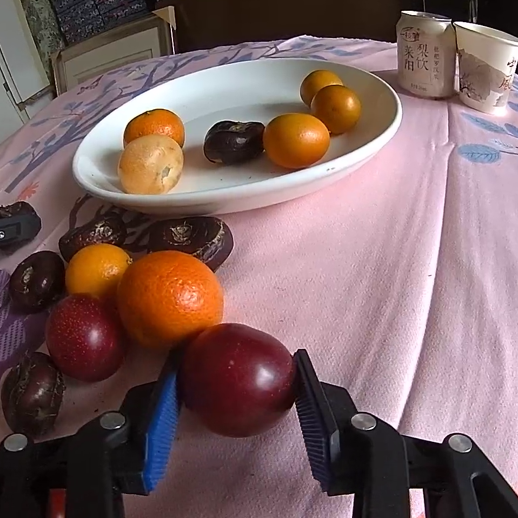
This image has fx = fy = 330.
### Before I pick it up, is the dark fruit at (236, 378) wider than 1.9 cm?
Yes

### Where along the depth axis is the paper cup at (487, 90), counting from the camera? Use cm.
21.1 cm

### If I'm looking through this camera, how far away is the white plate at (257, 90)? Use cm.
30.2 cm

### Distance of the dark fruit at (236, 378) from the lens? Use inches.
3.7 in

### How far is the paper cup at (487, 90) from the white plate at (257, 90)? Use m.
0.235 m

